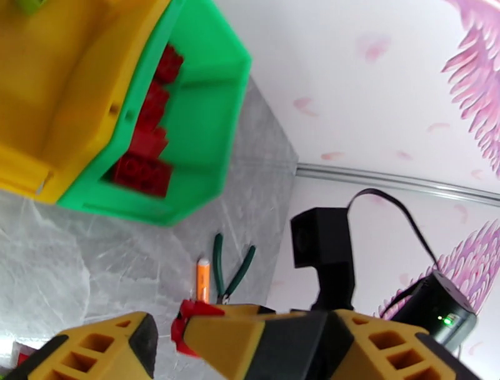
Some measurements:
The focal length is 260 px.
Would the yellow bin @ (70,55) be cut away before the middle if you cropped the photo bit by bit from its left side? -> yes
Would pulling the yellow bin @ (70,55) to the right bring it closer to the centre of the photo? -> yes
